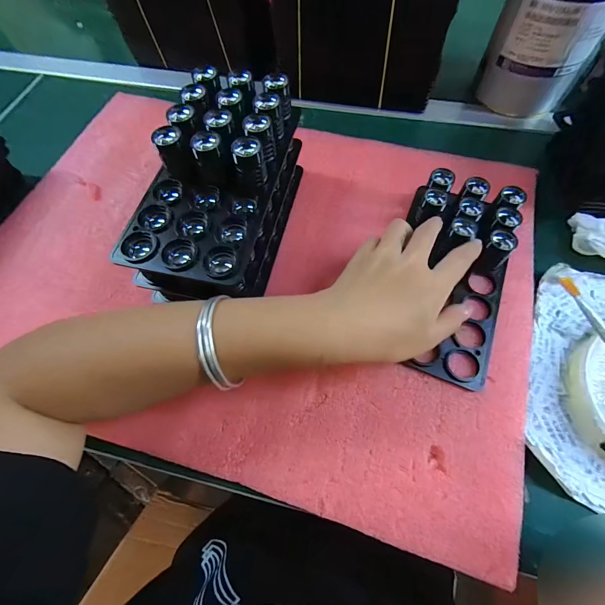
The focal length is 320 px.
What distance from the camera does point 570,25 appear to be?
0.31 meters

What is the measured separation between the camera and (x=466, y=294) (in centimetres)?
28.2

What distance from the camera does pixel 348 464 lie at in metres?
0.23

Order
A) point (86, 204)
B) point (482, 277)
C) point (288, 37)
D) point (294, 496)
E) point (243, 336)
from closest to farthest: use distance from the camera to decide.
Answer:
point (243, 336) → point (294, 496) → point (482, 277) → point (86, 204) → point (288, 37)

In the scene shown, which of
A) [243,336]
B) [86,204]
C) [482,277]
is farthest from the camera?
[86,204]

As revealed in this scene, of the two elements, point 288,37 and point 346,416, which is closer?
point 346,416

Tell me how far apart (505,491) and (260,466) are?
172 millimetres

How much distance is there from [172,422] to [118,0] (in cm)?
49.6

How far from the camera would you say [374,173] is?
0.35 meters

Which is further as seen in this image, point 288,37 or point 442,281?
point 288,37

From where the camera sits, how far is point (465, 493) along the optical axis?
22.1 centimetres

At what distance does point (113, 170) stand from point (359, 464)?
1.298 feet

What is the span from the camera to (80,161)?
1.209ft

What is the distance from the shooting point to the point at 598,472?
0.753 ft

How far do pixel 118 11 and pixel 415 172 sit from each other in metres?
0.42

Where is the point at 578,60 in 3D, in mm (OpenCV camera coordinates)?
(301, -264, 347)

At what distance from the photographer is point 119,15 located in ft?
1.32

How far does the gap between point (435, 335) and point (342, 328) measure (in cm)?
7.3

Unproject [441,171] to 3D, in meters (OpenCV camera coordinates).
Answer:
(0.133, -0.126, 0.304)

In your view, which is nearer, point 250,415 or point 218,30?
point 250,415

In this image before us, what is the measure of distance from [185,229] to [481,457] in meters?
0.28

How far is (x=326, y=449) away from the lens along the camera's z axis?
0.774ft

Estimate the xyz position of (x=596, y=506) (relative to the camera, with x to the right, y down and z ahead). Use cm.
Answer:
(20.4, 14.2, 22.1)
